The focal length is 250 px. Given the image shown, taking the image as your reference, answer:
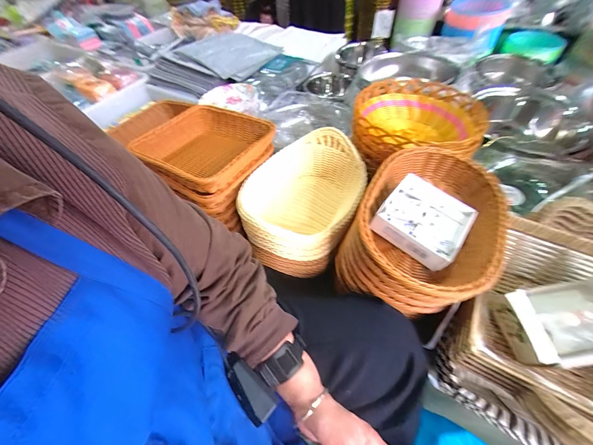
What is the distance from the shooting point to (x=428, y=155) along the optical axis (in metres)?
0.466

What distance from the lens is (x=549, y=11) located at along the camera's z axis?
1.524 meters

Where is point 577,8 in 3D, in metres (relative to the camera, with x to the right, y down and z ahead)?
(1.597, -1.216, 1.431)

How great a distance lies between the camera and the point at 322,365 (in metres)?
0.344

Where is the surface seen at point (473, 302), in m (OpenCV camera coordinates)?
(0.240, 0.108, 0.342)

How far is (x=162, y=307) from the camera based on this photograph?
20.4 cm

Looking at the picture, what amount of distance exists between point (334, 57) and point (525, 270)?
103.4cm

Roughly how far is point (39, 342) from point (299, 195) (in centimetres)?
50.5

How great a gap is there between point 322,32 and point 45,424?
1.635 m

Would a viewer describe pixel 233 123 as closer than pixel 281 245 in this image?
No

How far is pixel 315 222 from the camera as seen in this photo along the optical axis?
1.791ft

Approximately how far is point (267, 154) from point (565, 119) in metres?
0.808

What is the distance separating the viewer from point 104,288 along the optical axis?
162mm

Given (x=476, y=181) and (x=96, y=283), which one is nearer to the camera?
(x=96, y=283)

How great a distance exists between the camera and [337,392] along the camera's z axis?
0.343 m

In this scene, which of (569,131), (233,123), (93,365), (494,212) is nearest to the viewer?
(93,365)

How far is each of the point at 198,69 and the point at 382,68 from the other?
0.716 metres

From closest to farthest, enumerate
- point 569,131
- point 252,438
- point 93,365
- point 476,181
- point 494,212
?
1. point 93,365
2. point 252,438
3. point 494,212
4. point 476,181
5. point 569,131

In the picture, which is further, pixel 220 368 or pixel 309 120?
pixel 309 120

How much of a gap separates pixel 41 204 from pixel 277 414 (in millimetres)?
369

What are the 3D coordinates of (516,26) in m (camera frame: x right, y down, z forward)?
(1.366, -1.220, 1.565)

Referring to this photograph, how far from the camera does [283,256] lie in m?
0.454

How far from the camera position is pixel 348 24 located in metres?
1.953
